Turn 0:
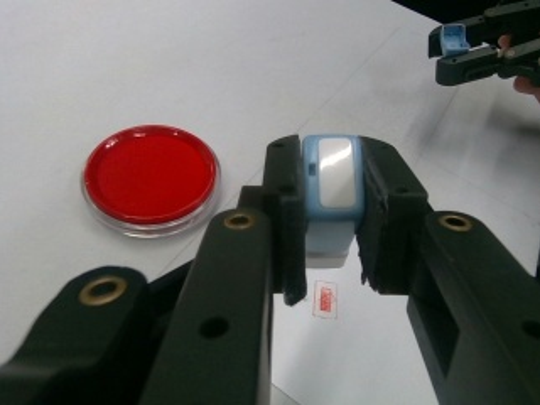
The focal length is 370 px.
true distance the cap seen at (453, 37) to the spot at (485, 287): 26.0 cm.
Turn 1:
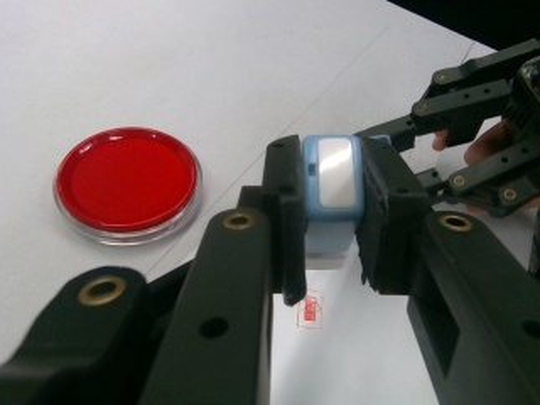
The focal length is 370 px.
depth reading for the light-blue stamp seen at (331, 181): 10.0 cm.
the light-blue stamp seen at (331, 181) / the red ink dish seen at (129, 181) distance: 15.3 cm.
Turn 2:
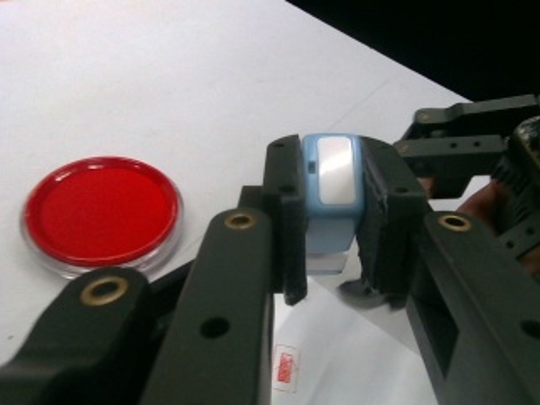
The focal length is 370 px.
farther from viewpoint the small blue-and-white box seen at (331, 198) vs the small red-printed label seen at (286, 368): The small red-printed label.
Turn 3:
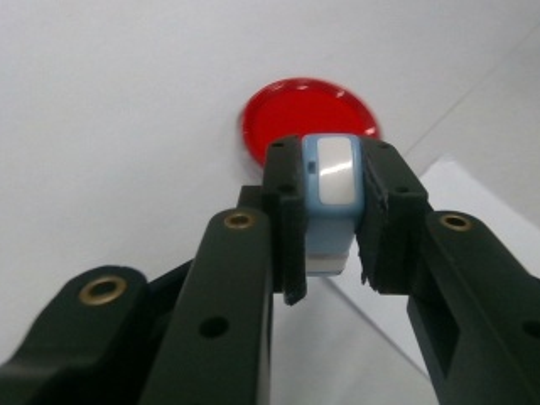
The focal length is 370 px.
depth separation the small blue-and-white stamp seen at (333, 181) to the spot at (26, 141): 9.7 cm.
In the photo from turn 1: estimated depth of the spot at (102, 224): 19.7 cm.
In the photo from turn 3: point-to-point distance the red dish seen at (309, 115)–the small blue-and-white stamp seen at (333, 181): 11.1 cm.
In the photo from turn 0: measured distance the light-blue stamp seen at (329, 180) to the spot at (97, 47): 28.3 cm.
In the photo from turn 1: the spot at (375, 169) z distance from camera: 9.2 cm.
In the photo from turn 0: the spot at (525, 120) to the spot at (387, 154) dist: 34.1 cm.
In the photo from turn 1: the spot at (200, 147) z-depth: 25.7 cm.
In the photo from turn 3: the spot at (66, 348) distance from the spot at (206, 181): 14.2 cm.
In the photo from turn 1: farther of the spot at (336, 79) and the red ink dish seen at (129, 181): The spot at (336, 79).
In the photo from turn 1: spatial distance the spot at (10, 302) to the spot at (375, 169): 18.3 cm.
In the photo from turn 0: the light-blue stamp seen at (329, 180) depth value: 9.9 cm.
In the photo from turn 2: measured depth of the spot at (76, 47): 31.7 cm.
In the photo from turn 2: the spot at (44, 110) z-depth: 26.3 cm.
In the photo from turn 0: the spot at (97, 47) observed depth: 30.5 cm.
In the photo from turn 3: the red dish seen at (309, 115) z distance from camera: 20.3 cm.
